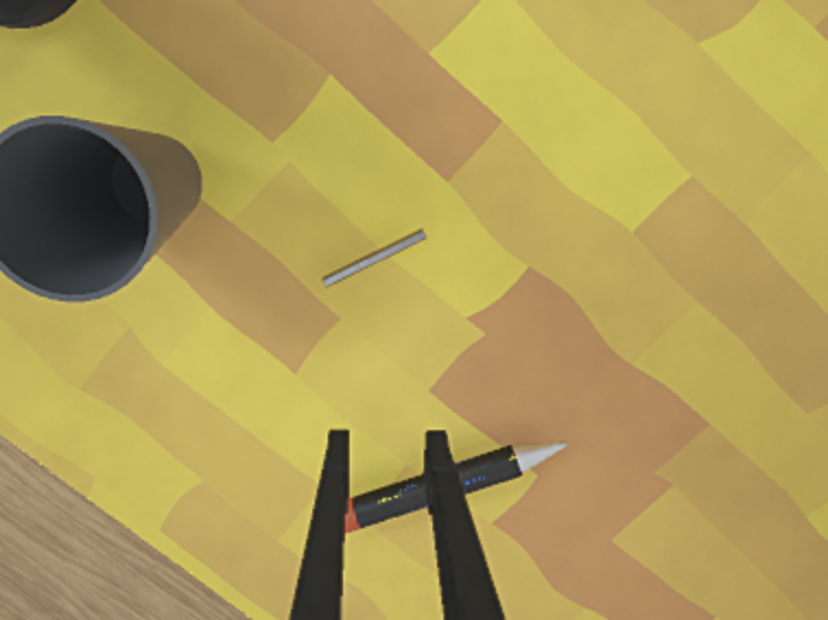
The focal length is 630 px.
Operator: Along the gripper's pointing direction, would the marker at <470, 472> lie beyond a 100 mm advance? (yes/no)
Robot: Yes
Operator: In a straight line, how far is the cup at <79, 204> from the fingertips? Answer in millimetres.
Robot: 228 mm
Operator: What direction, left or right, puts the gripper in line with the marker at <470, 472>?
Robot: Right
